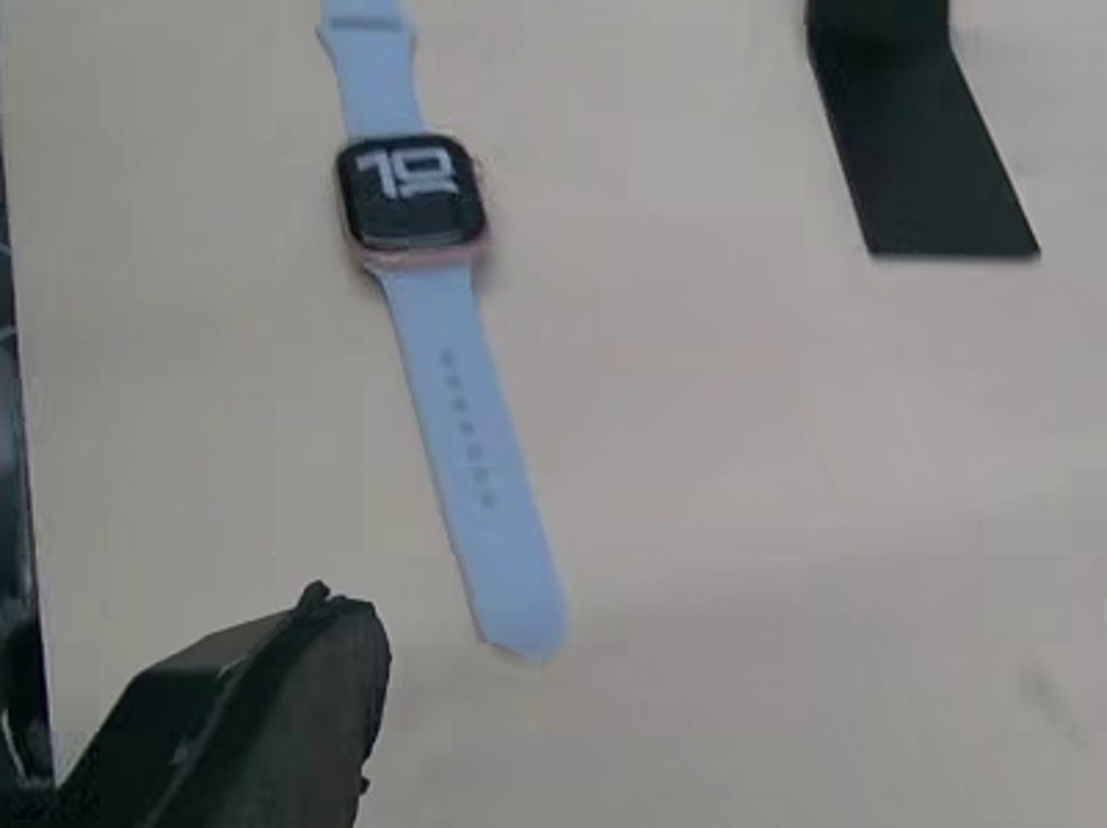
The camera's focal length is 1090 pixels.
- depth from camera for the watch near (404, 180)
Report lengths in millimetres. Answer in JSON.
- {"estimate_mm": 271}
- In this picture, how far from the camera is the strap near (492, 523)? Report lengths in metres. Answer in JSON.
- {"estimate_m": 0.242}
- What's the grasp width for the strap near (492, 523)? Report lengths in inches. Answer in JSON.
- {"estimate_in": 0.8}
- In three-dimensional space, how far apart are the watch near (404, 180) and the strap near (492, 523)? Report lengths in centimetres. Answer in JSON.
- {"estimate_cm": 9.3}
